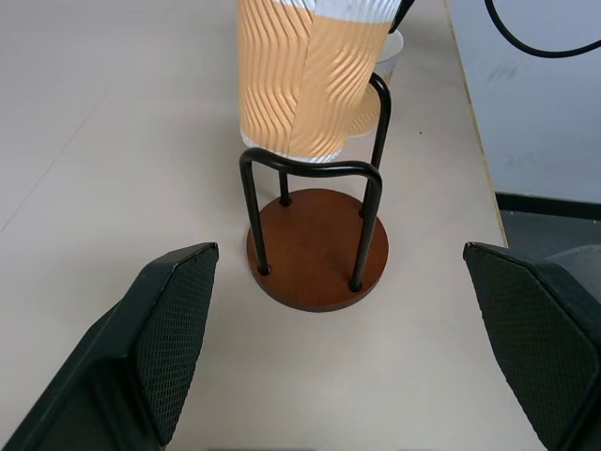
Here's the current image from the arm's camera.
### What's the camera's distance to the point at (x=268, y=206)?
Somewhere near 11.7 inches.

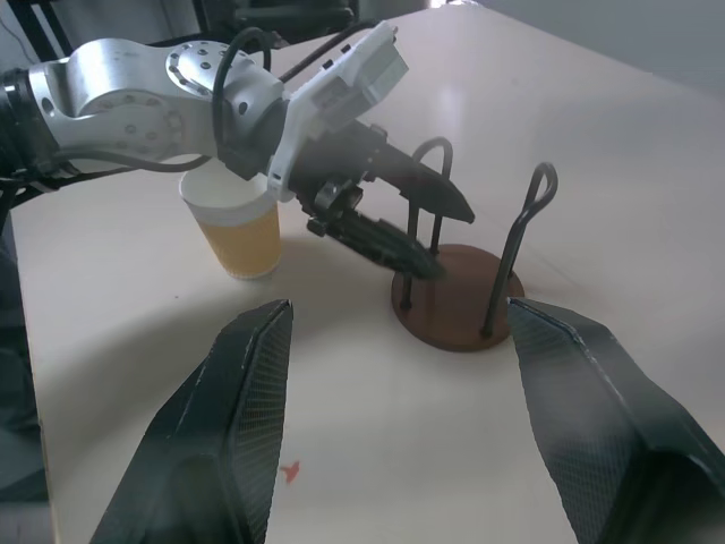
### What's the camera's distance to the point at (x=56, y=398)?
Somewhere near 12.4 inches.

